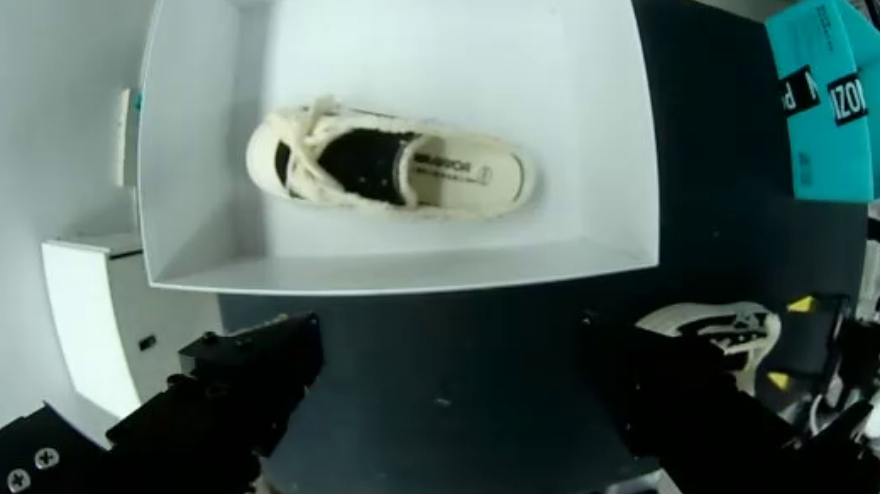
Question: Sliding the shoe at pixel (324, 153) toward the white shoebox? Push it left or right, as the camera sees it?
Answer: right

Question: Suppose you tipped the photo onto its side so its top edge faced right. Which of the shoe or the white shoebox would sit nearer the left edge?
Answer: the shoe

Question: Suppose the frame were flipped horizontally; would the white shoebox then be rightward of the shoe?
Answer: no

